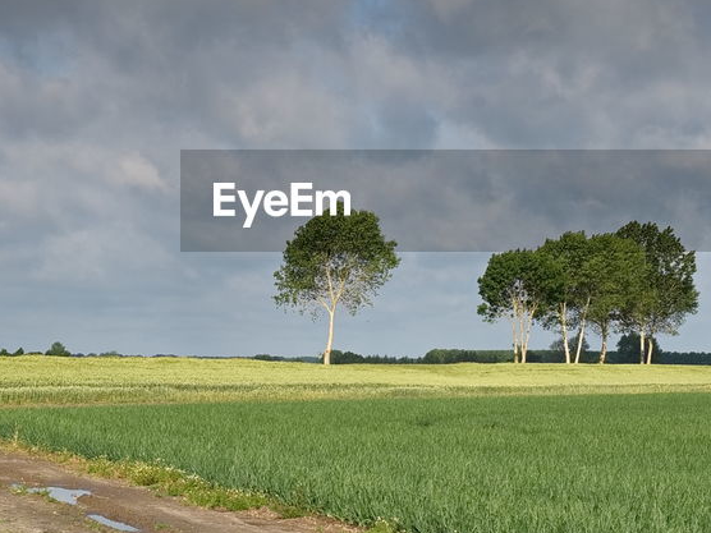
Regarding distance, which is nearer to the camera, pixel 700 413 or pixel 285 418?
pixel 285 418

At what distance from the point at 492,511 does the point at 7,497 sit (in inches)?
380

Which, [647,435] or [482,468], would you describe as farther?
[647,435]

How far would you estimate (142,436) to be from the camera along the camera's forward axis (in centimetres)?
2838

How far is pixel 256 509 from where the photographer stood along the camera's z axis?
20185 mm

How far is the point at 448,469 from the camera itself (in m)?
21.3

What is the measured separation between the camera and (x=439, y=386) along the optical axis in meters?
76.0

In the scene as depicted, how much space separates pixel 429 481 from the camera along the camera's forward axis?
18976mm

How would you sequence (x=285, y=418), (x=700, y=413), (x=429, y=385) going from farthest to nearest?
(x=429, y=385) → (x=700, y=413) → (x=285, y=418)

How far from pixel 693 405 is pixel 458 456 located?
30872 mm

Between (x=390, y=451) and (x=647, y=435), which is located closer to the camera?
(x=390, y=451)

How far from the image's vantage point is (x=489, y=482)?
63.6 feet

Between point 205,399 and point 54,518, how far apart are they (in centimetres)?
3695

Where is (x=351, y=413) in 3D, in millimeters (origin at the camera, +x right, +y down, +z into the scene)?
(-120, 5433, 41337)

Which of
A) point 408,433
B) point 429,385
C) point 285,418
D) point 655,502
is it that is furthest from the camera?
point 429,385

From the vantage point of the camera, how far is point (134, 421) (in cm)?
3415

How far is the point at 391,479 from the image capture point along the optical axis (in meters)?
19.5

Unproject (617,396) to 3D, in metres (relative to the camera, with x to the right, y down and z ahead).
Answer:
(14.89, 7.43, 62.45)

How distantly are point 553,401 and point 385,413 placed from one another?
1599cm

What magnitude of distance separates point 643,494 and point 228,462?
360 inches

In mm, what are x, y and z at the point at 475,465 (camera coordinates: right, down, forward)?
(2375, 3926, 21902)

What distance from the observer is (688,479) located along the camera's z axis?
64.7 feet

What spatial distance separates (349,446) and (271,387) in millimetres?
39238
